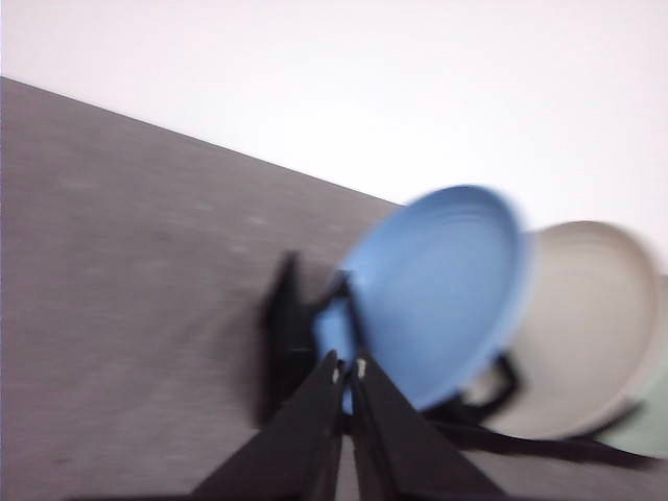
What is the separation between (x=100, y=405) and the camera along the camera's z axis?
0.306 meters

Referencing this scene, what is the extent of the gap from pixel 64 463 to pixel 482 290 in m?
0.287

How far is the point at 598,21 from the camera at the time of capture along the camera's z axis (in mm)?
711

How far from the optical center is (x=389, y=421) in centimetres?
8.8

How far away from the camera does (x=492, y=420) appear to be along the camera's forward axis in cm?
40.2

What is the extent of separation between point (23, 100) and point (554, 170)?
815 mm

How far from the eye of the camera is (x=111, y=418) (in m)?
0.302

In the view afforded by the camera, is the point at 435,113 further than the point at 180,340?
Yes

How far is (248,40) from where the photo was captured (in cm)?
65.6

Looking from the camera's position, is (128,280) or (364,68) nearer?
(128,280)

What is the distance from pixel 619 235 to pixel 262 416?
33.3 centimetres

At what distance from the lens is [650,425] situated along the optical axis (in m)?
0.447

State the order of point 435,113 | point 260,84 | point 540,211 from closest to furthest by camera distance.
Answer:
point 260,84, point 435,113, point 540,211

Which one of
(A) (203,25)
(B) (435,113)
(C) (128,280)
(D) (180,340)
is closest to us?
(D) (180,340)

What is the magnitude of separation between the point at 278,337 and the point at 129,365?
4.29 inches

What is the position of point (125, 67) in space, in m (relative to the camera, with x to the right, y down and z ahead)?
(-0.302, -0.249, 0.650)

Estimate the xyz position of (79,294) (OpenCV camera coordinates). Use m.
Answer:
(-0.210, 0.035, 0.374)

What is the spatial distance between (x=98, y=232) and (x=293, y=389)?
10.05 inches

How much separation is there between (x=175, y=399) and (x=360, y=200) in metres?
0.502

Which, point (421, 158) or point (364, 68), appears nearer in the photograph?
point (364, 68)

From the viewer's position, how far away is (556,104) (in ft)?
2.543

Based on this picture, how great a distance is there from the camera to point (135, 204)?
0.509 m

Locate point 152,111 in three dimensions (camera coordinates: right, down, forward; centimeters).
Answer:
(-28.0, -19.9, 68.5)
